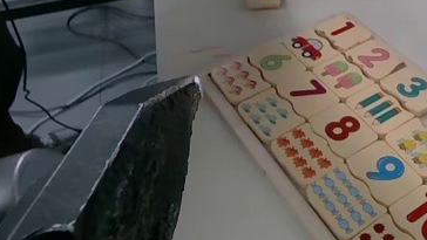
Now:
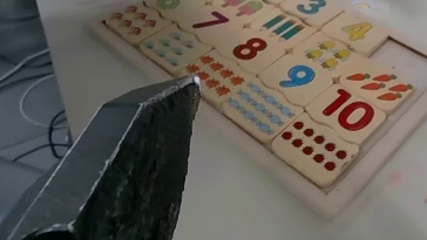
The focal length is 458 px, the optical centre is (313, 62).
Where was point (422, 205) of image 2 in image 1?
out of view
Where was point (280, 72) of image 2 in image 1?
[369, 160]
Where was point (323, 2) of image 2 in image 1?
[424, 85]
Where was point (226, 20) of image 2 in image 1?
[324, 91]
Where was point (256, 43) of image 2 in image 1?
[349, 123]
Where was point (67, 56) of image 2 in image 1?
hidden
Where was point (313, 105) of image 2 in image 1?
[398, 207]
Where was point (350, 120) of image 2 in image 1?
out of view
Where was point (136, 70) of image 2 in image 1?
[233, 133]
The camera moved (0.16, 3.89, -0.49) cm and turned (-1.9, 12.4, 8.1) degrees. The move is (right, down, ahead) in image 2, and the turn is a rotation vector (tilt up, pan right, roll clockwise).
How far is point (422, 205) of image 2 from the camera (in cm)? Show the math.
Match in image 1: out of view, so can't triangulate
Depth ≈ 20.2 cm
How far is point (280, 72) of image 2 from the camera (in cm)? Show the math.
Match in image 1: (369, 160)
Lens distortion: small
With the camera's turn undone = (369, 160) rotated by (1.9, -12.4, -8.1) degrees = (282, 142)
Parallax in y = 142 − 72 = 70 px
Pixels from centre = 142 − 62 = 80 px
Depth = (focal length × move down − pixels from centre × move ahead) / parallax = (458 × 3.89 − 80 × (-0.49)) / 70 = (1781.62 − (-39.2)) / 70 = 1820.82 / 70 = 26.0 cm
